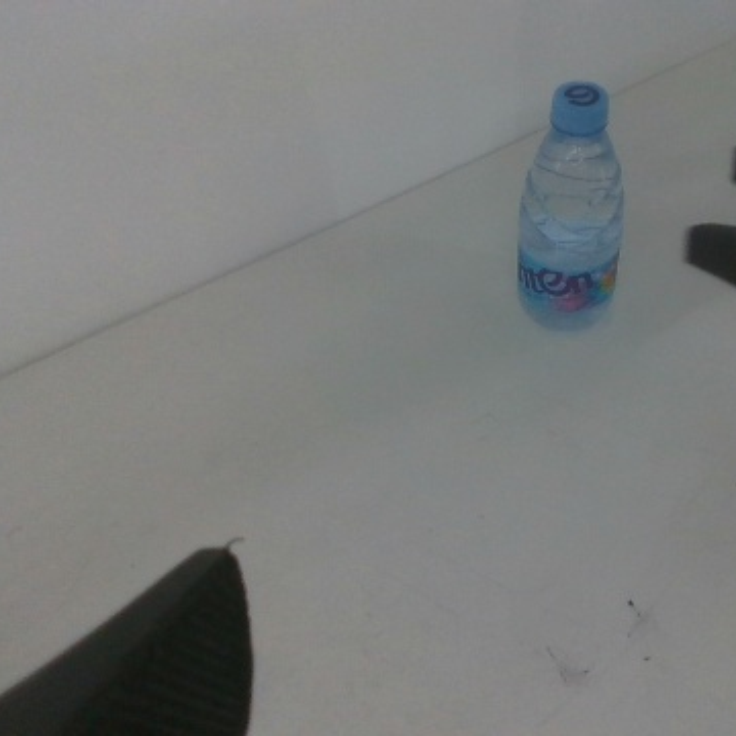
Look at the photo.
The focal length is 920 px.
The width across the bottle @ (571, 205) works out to 62 millimetres.
